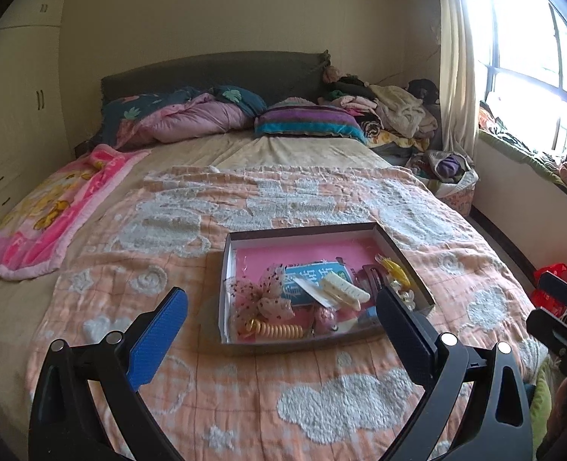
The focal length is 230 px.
What's the depth of pixel column 289, row 93 in this frame?
A: 1.763 m B: 3.057 m
A
What's the depth of pixel column 257, row 199 in this frame?
A: 0.590 m B: 0.306 m C: 0.158 m
A
What's the depth of pixel column 412, row 248 in this frame?
A: 0.438 m B: 0.208 m C: 0.923 m
A
What's the depth of pixel column 394, row 78 in this frame?
A: 1.799 m B: 3.055 m
A
What's the depth of pixel column 171, row 162 in this frame?
A: 0.519 m B: 1.467 m C: 0.873 m D: 0.309 m
C
What's the depth of pixel column 147, row 306 in this frame?
A: 0.308 m B: 0.652 m
A
